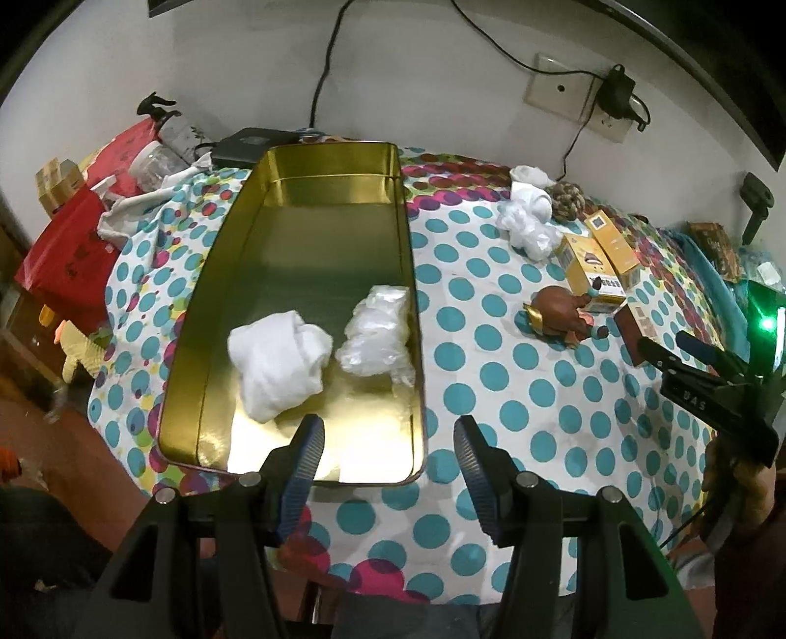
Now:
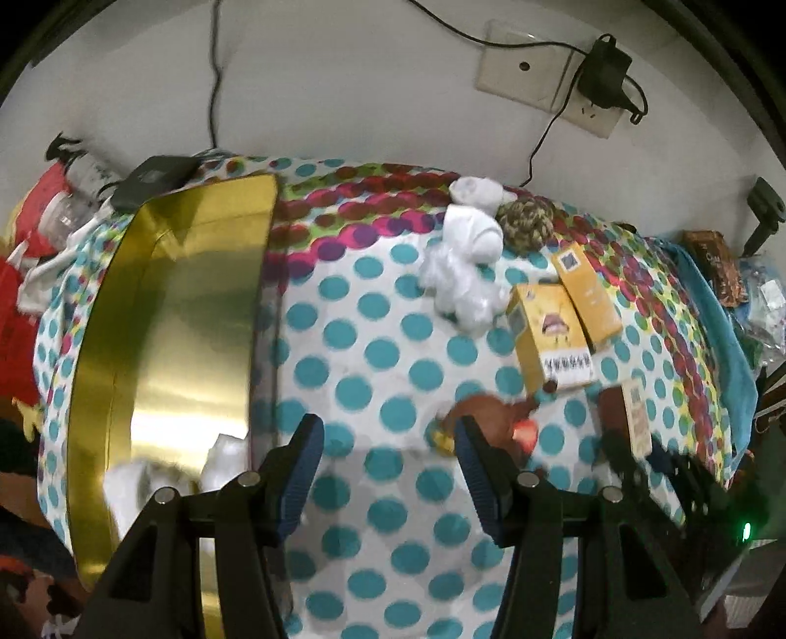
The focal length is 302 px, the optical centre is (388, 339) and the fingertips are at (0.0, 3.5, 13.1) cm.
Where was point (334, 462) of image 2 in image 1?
[452, 333]
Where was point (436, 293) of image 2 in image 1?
[510, 234]
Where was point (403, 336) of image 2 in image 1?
[490, 259]
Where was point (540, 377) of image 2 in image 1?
[588, 285]
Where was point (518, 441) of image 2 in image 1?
[582, 318]
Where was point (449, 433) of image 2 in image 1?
[536, 308]
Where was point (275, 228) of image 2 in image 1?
[398, 177]
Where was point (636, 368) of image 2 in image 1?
[654, 310]
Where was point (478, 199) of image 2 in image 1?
[532, 181]
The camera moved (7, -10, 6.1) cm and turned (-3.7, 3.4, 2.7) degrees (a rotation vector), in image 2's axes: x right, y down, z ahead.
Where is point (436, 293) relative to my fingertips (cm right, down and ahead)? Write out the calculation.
Same point in image 1: (510, 234)
Lens distortion: too large to triangulate
Depth by eye ~ 22.2 cm
Right of the camera = (x - centre x) * depth / focal length = (436 - 388) * 22.2 / 302 = 3.5 cm
Down from the camera = (y - centre y) * depth / focal length = (293 - 339) * 22.2 / 302 = -3.4 cm
From the fingertips = (right, down, depth) - fingertips = (3.5, -3.4, 22.2) - (0.0, 3.5, 13.1) = (3.5, -6.9, 9.1) cm
Is that point where the fingertips would close? no
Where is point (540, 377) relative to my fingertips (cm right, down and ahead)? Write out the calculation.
Same point in image 1: (588, 285)
Lens distortion: too large to triangulate
Depth by eye ~ 19.0 cm
Right of the camera ~ 10.6 cm
Down from the camera ~ 2.7 cm
From the fingertips = (right, down, depth) - fingertips = (10.6, 2.7, 19.0) - (0.0, 3.5, 13.1) = (10.6, -0.8, 5.9) cm
Is that point where the fingertips would close? no
